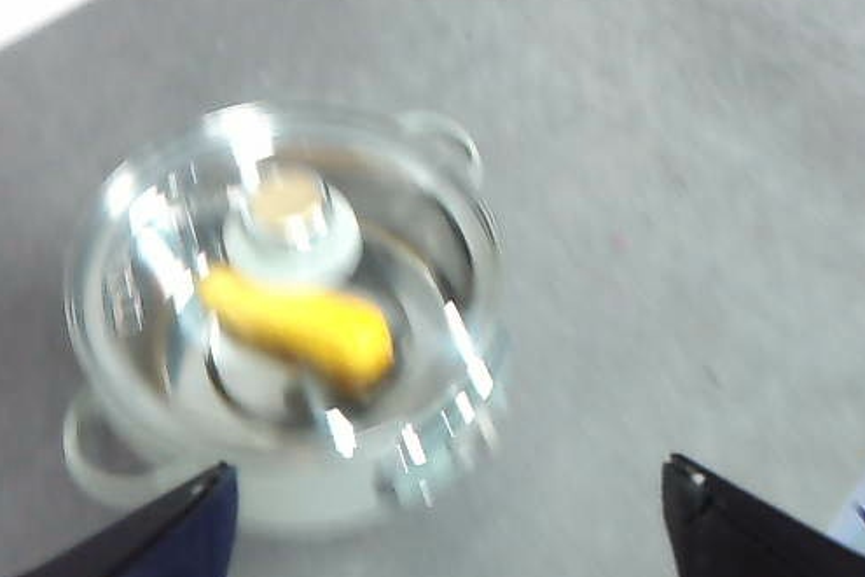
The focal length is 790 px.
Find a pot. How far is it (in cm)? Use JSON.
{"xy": [296, 499], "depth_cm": 43.6}
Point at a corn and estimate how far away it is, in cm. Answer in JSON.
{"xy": [306, 324], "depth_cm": 48.8}
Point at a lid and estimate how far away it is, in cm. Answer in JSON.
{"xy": [142, 252], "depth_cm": 45.7}
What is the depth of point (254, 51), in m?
0.719
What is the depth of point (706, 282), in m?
0.623
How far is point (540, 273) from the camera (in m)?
0.619
